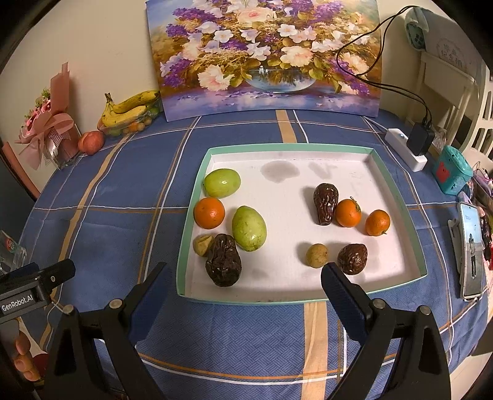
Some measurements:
[request] Planning a pinch grasp: is the large wrinkled dark fruit at (223, 263) narrower than the 22 millimeters finger gap? True or false?
[reply] False
[request] Out of the small tan fruit at (203, 244) and the flower painting at (264, 52), which is closer in?
[reply] The small tan fruit
[request] distance from camera to the large wrinkled dark fruit at (223, 263)? No need to be exact.
[reply] 180 millimeters
